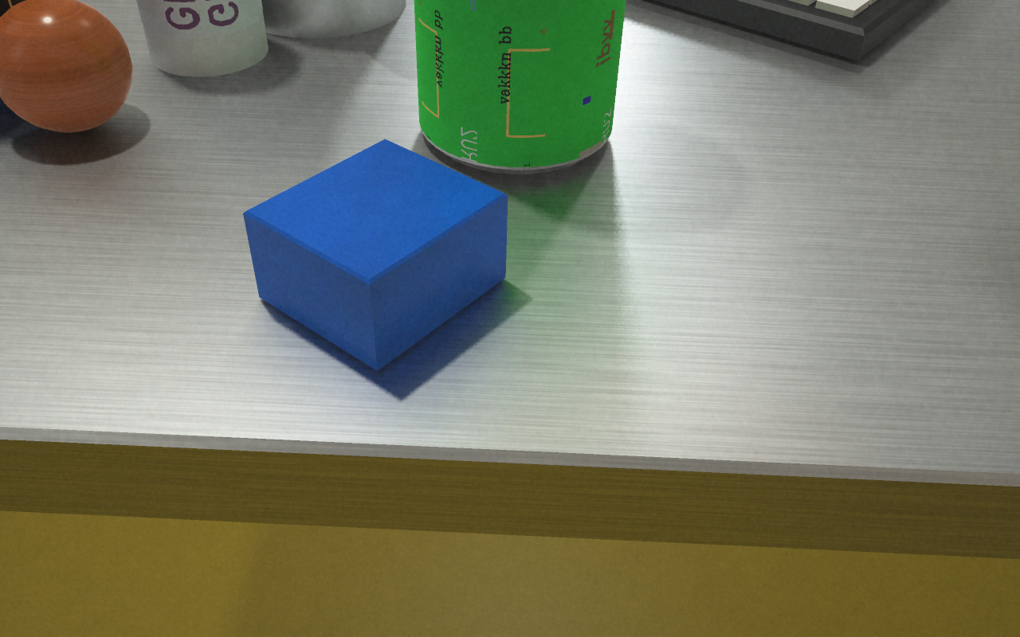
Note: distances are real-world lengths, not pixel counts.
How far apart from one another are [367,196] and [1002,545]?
0.174 metres

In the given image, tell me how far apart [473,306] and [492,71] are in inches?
2.93

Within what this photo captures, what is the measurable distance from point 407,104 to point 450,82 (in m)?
0.056

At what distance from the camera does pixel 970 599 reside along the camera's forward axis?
3.738ft

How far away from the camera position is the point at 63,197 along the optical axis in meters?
0.277

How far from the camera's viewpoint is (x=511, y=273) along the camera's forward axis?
0.253 meters

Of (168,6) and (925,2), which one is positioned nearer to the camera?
(168,6)

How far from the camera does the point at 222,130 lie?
311 mm

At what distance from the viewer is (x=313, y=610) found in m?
1.105

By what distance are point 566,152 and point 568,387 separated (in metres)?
0.098

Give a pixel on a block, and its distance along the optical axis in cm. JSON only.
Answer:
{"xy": [378, 249], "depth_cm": 21.3}

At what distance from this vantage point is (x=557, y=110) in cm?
27.7

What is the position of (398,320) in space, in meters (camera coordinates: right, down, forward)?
(-0.027, 0.000, 0.218)

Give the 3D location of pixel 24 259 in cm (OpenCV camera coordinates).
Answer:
(-13.4, -1.6, 25.2)

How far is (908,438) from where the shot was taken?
0.685 ft

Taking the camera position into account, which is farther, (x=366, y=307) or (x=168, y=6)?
(x=168, y=6)

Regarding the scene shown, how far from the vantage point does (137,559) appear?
3.787 ft
